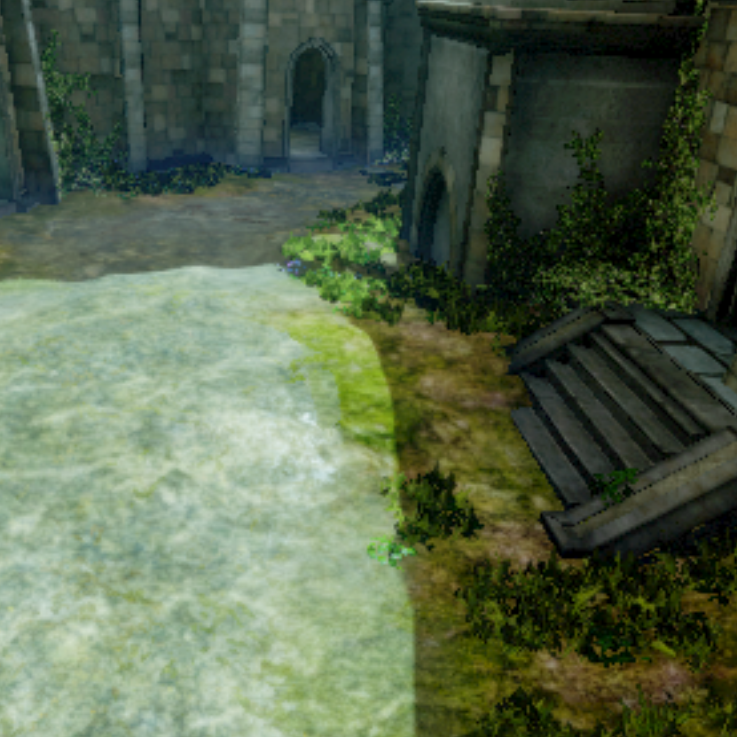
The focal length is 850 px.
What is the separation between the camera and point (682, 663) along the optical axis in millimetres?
7826

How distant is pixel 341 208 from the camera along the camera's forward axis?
67.3 feet

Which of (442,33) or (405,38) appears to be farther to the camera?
(405,38)

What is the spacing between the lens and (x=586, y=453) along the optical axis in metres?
10.7

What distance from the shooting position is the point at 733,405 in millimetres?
10324

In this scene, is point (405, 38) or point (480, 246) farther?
point (405, 38)

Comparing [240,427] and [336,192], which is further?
[336,192]

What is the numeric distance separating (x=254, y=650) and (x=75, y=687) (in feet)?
5.02

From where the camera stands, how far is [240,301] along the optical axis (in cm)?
1425

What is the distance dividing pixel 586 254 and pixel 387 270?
4.47 meters

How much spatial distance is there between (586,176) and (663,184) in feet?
3.78

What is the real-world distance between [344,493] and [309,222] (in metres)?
11.5

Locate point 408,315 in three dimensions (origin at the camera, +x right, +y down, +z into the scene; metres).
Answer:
(0.59, -0.93, 14.39)

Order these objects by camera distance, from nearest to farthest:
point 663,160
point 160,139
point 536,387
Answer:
point 536,387
point 663,160
point 160,139

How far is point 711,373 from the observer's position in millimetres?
11146

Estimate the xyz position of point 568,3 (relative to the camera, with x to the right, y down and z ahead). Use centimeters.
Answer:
(290, -547, 1291)

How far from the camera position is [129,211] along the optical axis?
67.7ft

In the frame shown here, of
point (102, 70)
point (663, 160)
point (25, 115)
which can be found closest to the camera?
point (663, 160)

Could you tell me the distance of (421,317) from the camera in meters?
14.3

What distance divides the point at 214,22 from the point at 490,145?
15.6 meters

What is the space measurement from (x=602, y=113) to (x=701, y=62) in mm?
1515

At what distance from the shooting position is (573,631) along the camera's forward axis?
8.16 meters

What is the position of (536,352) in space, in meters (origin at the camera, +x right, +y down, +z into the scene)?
(2.35, -0.27, 12.75)
